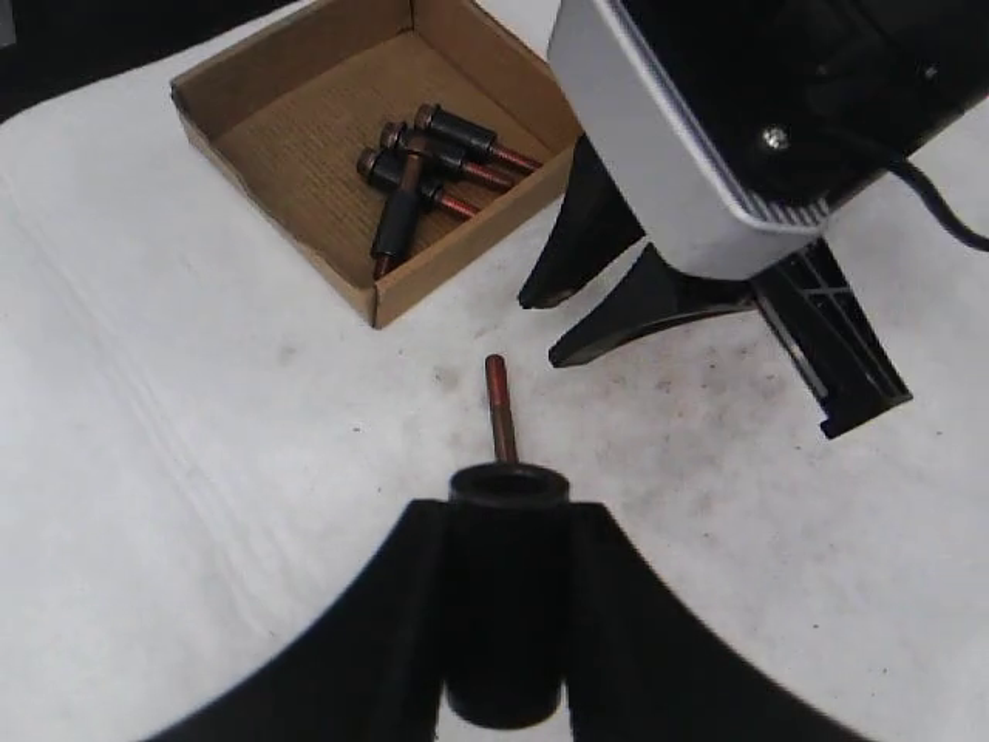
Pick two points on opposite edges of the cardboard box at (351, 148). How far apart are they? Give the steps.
Actual span: about 16.1 cm
Opposite edges: (266, 214), (506, 32)
Span in pixels = sqrt((506 - 266)^2 + (214 - 32)^2) = 301 px
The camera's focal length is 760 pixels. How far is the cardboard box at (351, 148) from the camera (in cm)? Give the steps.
Distance = focal length * actual span / span in pixels = 760 * 16.1 / 301 = 40.7 cm
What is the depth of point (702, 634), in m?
0.080
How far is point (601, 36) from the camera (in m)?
0.148
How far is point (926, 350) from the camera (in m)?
0.396
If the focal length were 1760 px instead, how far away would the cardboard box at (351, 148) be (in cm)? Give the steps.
Distance = focal length * actual span / span in pixels = 1760 * 16.1 / 301 = 94.1 cm
